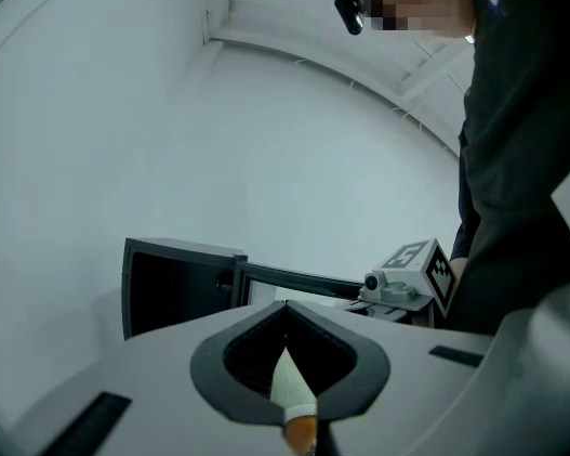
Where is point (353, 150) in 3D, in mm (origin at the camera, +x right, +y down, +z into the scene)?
(536, -605, 1145)

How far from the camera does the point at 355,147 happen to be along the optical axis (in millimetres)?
1151

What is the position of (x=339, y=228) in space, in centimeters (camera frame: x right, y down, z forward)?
(36.8, 0.2, 108.1)

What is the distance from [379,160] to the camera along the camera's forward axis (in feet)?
3.954

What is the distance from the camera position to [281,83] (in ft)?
3.365

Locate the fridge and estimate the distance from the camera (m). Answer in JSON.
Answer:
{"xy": [174, 285], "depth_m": 0.639}

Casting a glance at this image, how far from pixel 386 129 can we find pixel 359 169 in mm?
637

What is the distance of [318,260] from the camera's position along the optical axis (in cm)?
103.6

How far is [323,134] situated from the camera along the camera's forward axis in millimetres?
1088

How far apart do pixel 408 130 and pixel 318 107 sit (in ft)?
3.602

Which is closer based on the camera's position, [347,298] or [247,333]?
[247,333]

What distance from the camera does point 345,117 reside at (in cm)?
115.0

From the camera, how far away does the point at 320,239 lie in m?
1.046

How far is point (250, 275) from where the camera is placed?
40.5 centimetres

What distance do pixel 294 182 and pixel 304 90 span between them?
2.725ft

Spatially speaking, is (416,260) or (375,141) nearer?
(416,260)

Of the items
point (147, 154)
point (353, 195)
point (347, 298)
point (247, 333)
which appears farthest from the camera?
point (353, 195)

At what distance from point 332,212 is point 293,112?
0.794 meters
